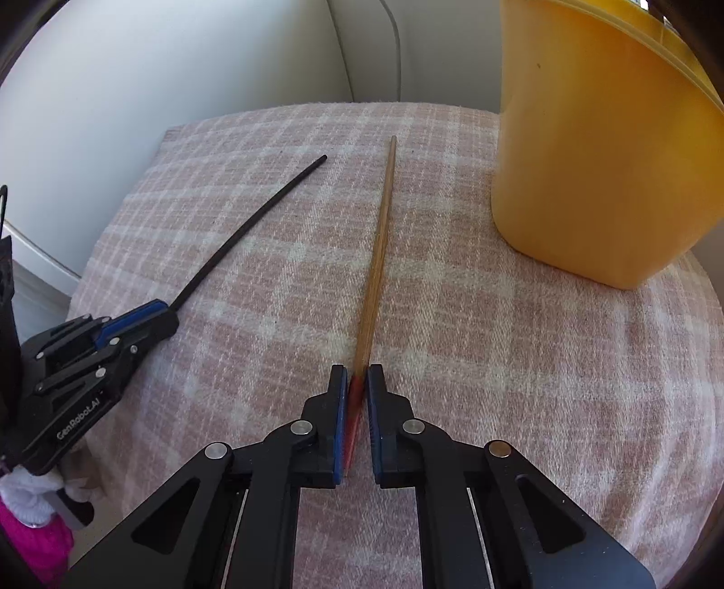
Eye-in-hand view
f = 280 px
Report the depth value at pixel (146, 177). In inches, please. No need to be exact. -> About 10 in
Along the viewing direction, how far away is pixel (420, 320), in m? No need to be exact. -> About 0.13 m
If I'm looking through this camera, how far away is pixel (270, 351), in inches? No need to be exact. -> About 5 in
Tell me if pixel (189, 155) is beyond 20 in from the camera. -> No
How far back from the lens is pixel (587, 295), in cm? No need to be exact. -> About 12 cm
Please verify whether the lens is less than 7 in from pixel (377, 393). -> Yes
